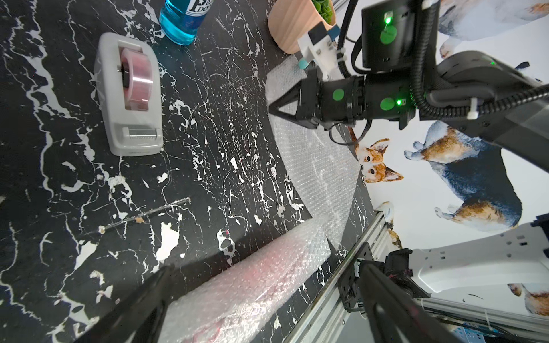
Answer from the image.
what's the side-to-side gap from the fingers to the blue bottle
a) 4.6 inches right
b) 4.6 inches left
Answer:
b) 4.6 inches left
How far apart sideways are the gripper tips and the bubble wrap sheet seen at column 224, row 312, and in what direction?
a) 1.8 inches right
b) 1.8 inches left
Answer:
b) 1.8 inches left
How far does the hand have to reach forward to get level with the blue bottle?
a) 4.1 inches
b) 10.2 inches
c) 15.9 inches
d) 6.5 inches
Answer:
b) 10.2 inches
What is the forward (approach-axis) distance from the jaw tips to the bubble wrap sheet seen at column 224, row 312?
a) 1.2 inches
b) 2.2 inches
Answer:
b) 2.2 inches
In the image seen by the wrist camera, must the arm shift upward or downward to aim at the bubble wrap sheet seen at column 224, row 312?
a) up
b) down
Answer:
b) down
